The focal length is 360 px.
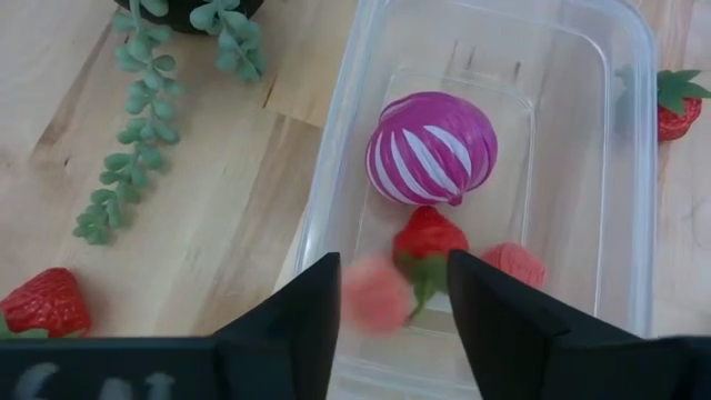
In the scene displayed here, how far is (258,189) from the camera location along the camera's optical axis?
17.5 cm

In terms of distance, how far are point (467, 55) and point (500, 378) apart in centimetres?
17.5

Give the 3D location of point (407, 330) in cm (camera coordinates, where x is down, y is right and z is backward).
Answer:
(5.9, 2.2, -16.6)

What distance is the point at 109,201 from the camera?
16.0 cm

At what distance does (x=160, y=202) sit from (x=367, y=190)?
3.89 inches

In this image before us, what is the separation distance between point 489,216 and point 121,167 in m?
0.18

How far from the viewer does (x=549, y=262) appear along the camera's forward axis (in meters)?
0.18

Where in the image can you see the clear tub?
(332,177)

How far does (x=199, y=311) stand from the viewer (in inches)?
6.35

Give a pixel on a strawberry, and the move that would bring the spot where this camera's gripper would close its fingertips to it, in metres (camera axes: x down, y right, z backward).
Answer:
(428, 240), offset (-0.004, 0.018, -0.037)

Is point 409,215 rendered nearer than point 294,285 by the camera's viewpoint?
No

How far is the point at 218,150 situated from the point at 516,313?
156 mm

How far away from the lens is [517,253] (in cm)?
15.3

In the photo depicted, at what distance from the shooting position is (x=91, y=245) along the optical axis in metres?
0.16

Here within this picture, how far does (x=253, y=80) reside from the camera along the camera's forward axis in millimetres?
185

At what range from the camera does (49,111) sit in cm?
17.5

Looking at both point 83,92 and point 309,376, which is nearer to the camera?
point 309,376

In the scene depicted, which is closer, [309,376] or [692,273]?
[309,376]

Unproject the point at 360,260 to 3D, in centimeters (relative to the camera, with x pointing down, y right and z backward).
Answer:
(2.7, 0.1, -16.9)
